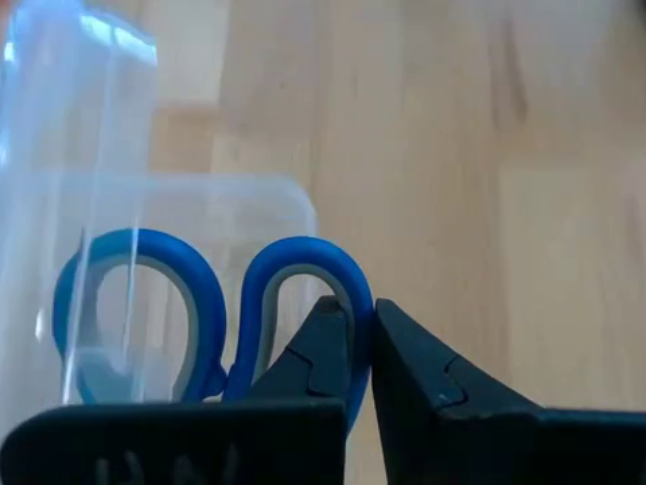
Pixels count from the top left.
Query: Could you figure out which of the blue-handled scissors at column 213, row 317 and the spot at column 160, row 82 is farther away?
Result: The spot at column 160, row 82.
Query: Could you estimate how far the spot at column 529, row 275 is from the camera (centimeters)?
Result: 20.4 cm.
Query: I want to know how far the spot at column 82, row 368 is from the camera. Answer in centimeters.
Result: 10.4 cm.
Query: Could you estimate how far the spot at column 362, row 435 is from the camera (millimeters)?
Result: 179 mm.
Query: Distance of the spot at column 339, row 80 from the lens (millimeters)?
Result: 226 mm.
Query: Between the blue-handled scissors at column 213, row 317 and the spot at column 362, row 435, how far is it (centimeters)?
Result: 11.0 cm.
